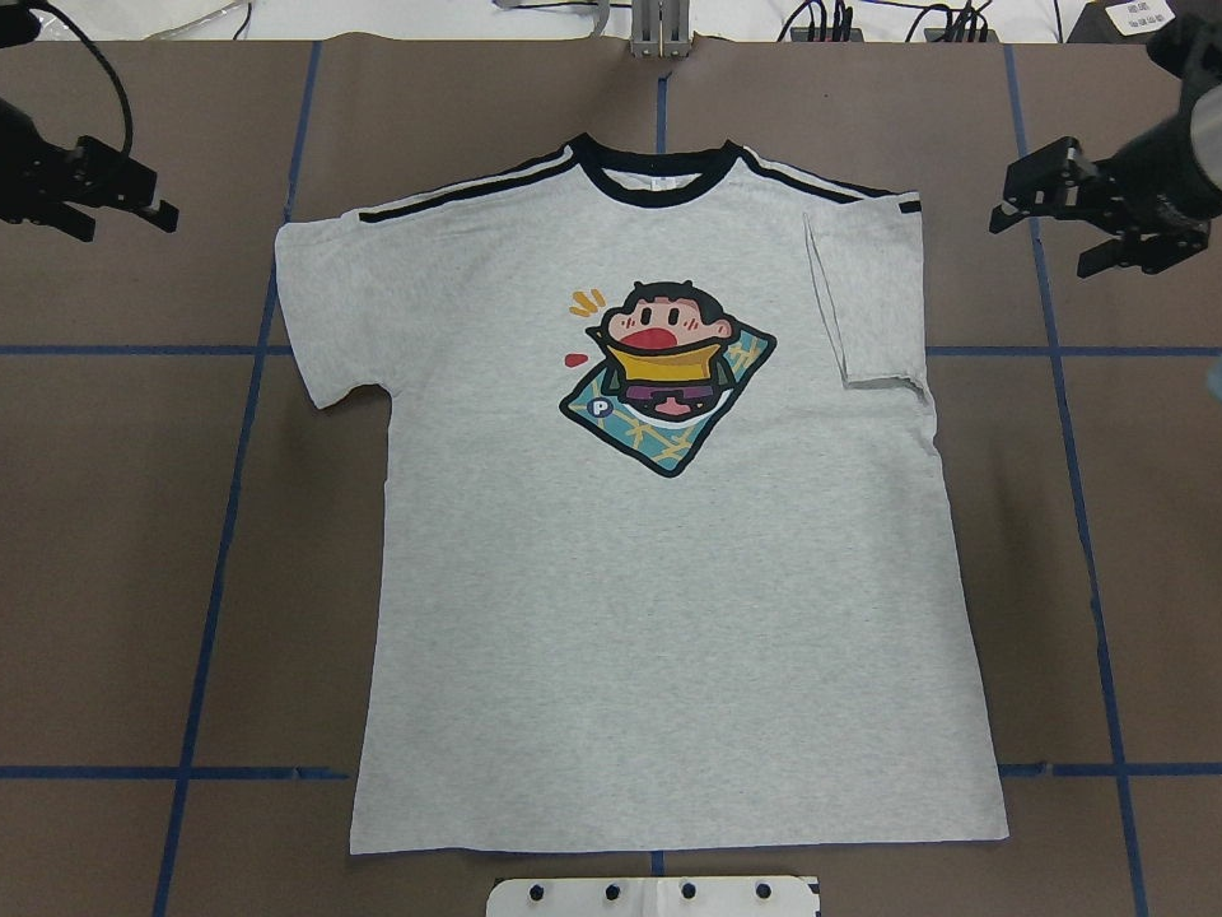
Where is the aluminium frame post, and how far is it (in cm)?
(660, 28), 99.1 cm
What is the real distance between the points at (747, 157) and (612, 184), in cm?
15.1
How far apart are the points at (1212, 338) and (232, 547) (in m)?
0.983
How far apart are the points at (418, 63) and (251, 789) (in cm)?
78.5
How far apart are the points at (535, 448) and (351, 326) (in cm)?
23.1
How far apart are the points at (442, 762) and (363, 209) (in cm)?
57.0
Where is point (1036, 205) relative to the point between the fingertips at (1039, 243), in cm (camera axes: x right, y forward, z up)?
-2.9, -6.6, 1.3
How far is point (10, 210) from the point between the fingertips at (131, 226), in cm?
8.3
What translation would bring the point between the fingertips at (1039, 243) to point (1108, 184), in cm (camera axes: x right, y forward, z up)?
0.4, -11.1, 1.5
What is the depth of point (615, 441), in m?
0.857
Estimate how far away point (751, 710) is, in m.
0.772
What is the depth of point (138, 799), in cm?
74.1
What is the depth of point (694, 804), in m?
0.745
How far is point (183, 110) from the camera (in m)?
0.999
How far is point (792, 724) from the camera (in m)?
0.770
